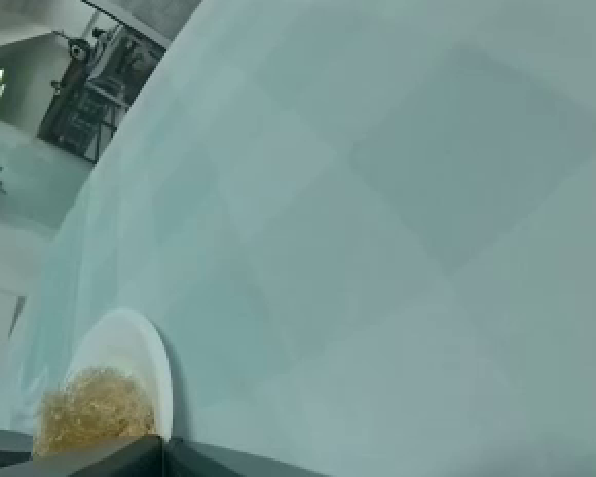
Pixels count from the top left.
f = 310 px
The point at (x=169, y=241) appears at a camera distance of 0.163 m.
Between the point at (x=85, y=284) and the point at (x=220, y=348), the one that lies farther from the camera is the point at (x=85, y=284).
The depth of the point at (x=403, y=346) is 0.077 m.
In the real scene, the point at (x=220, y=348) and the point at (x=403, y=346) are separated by 0.065 m, point to point.
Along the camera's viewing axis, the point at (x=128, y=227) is 0.208 m out.
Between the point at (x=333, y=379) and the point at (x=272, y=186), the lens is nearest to the point at (x=333, y=379).
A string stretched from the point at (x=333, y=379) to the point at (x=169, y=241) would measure 0.120 m.
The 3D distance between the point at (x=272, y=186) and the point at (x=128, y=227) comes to 0.140 m.
